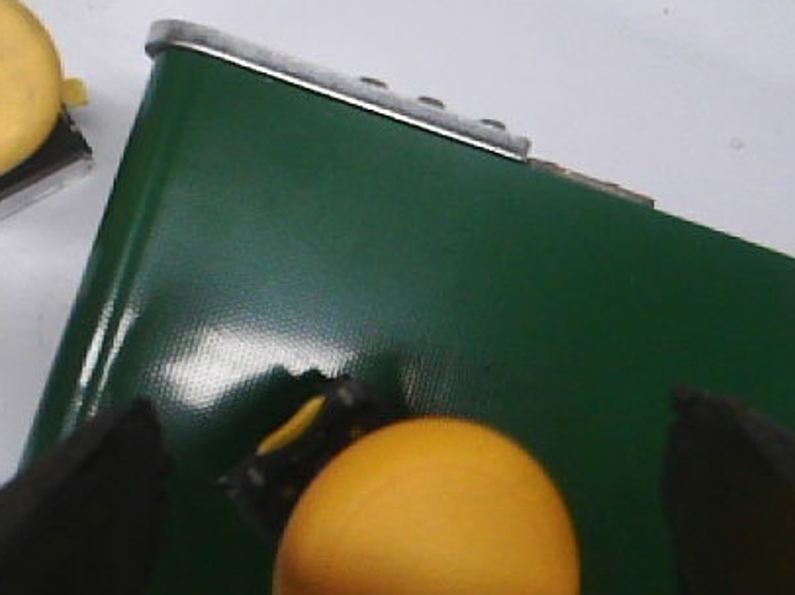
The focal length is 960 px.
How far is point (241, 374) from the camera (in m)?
0.187
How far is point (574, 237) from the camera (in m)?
0.208
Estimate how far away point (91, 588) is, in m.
0.099
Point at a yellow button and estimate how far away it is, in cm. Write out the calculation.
Location: (425, 586)
Edge pixels: (275, 585), (578, 585)
Apparent size = 578 − 275 = 303 px
Physical size ≈ 4.3 cm
Depth = focal length × physical size / apparent size = 960 × 4.3 / 303 = 13.6 cm
